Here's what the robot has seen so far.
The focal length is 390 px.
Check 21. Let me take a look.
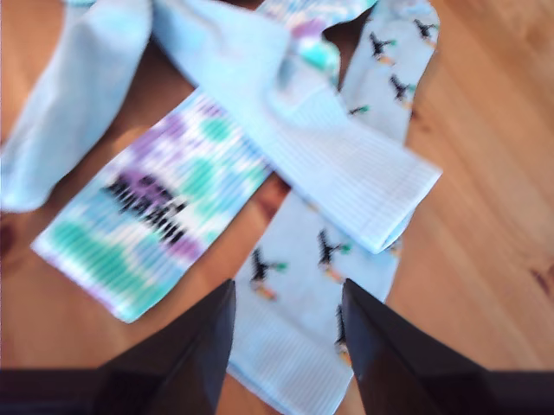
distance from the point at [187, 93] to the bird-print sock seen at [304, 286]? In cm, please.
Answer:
14.8 cm
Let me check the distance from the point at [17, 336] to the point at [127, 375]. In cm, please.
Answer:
17.3 cm
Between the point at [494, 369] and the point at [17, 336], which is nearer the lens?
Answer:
the point at [17, 336]
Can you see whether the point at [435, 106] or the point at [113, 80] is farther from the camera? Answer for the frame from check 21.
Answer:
the point at [435, 106]
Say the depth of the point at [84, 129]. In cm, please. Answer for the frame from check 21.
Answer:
21.8 cm
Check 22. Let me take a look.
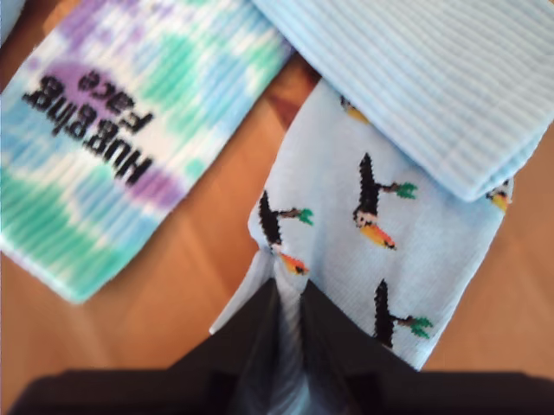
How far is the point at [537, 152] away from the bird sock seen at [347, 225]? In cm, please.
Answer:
7.3 cm
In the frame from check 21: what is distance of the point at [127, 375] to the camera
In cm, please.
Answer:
6.1 cm
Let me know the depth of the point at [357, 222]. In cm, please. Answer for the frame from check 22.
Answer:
13.1 cm
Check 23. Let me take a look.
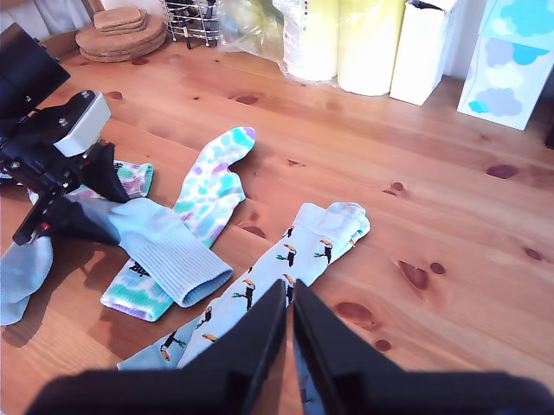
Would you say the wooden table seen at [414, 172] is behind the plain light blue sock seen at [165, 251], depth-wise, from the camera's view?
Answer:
yes
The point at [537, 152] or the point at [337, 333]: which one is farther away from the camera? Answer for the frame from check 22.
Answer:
the point at [537, 152]
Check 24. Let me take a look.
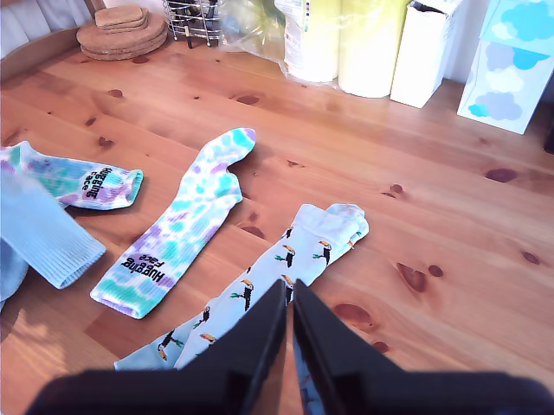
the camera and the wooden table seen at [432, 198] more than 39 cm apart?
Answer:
yes
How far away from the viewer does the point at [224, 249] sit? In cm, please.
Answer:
44.9 cm
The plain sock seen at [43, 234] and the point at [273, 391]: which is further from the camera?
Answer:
the plain sock seen at [43, 234]
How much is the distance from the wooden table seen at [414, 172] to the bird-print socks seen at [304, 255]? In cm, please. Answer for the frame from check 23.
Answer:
21.5 cm
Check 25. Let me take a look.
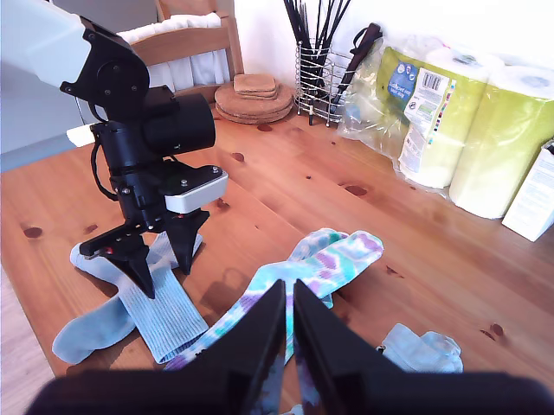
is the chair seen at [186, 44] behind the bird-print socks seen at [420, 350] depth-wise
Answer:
yes
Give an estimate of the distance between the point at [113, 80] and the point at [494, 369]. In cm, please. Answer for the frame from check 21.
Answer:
27.6 cm
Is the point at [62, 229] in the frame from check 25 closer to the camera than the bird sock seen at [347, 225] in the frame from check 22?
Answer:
no
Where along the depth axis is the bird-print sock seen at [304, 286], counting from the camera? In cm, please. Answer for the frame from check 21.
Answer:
21.7 cm
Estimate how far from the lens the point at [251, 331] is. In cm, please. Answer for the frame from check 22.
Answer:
9.4 cm
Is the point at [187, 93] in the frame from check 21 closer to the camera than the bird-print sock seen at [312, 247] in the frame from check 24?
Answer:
yes
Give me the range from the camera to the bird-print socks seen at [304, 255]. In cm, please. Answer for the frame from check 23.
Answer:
40.7 cm
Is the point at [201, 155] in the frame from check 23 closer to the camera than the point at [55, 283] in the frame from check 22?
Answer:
no
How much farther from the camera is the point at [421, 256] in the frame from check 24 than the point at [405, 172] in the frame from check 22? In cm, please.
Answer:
29.9 cm
